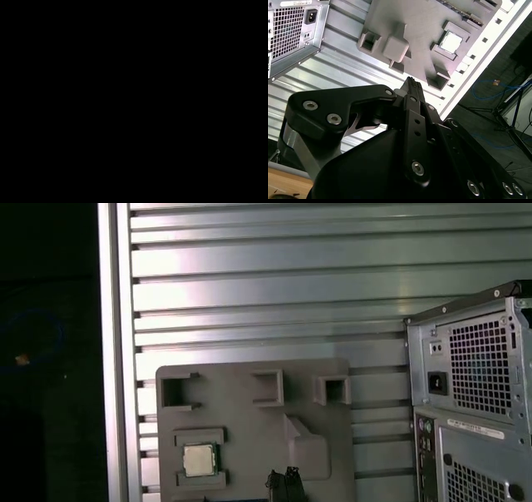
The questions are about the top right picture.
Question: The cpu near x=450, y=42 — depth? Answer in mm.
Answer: The distance between the lens and the cpu near x=450, y=42 is 325 mm.

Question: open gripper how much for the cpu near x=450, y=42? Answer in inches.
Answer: The cpu near x=450, y=42 is approximately 1.4 in in width.

